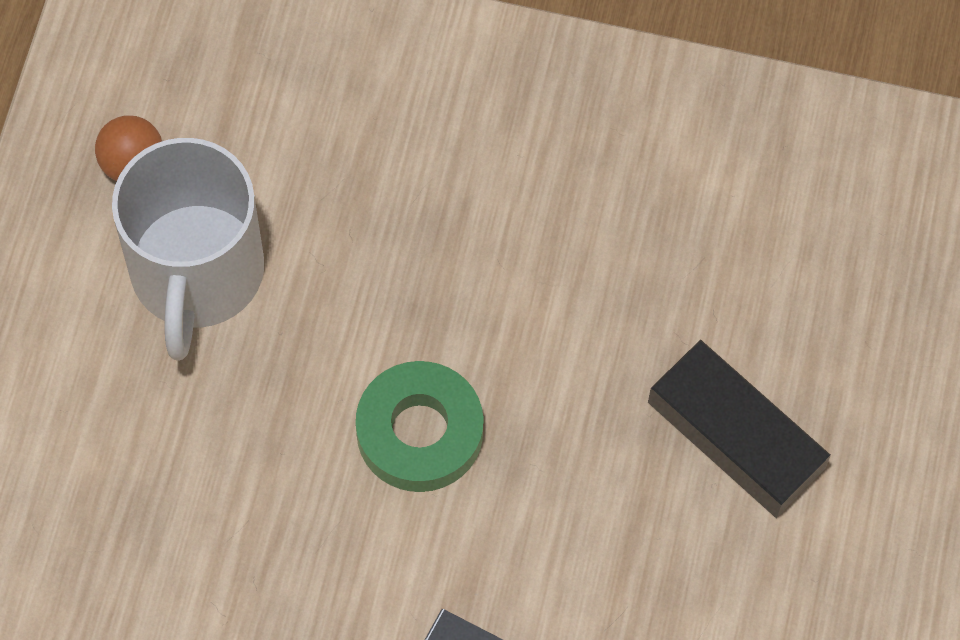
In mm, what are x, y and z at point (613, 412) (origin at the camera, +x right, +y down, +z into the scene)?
(76, 53, 1546)

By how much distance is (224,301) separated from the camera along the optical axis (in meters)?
1.539

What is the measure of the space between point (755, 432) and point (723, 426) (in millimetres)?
18

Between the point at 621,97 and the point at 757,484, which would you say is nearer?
the point at 757,484

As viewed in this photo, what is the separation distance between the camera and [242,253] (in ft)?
4.938

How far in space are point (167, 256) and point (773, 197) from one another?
0.357m

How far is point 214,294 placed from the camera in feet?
5.001

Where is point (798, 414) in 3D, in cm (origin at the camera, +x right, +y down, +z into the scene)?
(18.2, 5.4, 154.6)

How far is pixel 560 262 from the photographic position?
62.23 inches

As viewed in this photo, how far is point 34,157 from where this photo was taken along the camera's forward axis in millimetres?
1602

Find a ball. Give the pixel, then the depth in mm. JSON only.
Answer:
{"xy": [123, 143], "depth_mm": 1563}

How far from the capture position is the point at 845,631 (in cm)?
149.8

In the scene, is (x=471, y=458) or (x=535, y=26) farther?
(x=535, y=26)

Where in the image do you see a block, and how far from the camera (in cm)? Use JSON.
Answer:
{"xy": [738, 428], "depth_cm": 151.5}

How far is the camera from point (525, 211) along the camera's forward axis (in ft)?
5.225

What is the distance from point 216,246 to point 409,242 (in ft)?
0.369

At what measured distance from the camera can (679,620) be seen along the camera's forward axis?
150.0 centimetres

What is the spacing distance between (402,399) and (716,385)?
0.581ft
